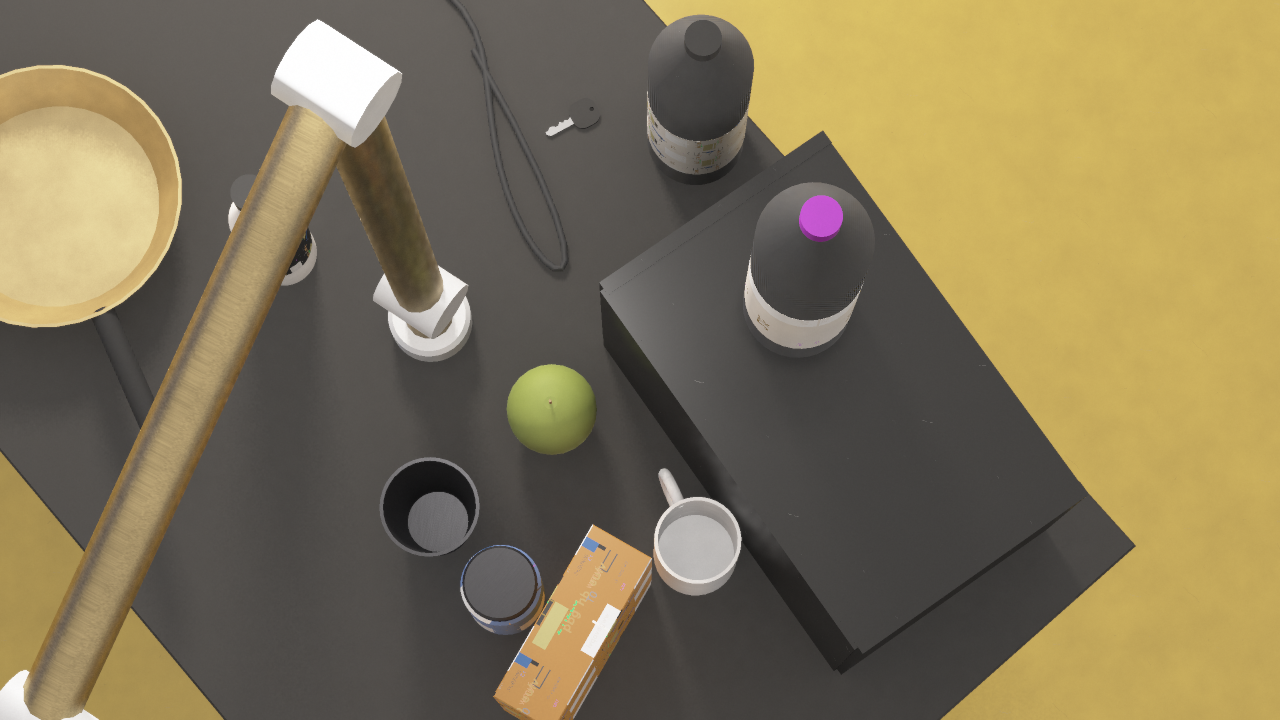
Q: Looking at this photo, what's the depth of the point at (694, 352)?
A: 2.26 m
Q: How far apart, point to point, are the point at (697, 31) and the point at (1066, 457)?
A: 1.03 m
Q: Tell me the distance between the camera and the bottle at (807, 268).
A: 2.00 m
Q: Give me the depth of the point at (191, 367).
A: 1.76 m
Q: depth of the cup at (429, 507)
A: 2.48 m
